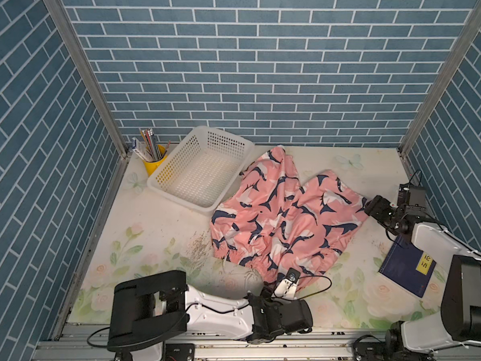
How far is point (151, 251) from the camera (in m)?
0.95
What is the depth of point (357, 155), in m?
1.23
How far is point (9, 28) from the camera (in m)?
0.69
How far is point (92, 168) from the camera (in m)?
1.05
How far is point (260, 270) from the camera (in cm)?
86.9
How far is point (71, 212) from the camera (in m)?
0.92
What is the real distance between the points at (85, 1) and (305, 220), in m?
0.92
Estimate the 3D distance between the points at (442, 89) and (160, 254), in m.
1.11
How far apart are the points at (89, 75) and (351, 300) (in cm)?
108.2
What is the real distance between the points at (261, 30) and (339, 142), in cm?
56.9
